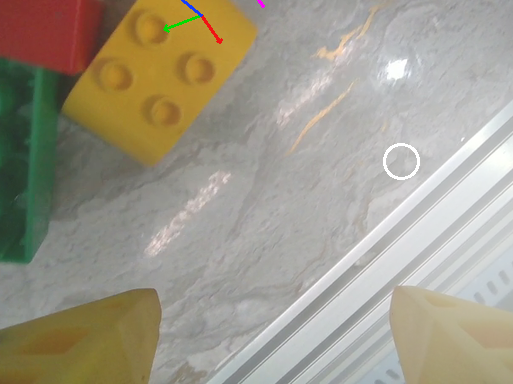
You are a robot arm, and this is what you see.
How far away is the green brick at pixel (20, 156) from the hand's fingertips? Looks like 8.8 centimetres.
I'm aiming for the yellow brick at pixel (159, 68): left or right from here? Left.
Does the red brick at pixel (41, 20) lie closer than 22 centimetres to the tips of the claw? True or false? true
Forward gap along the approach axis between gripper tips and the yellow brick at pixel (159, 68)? Something like 3.0 centimetres.
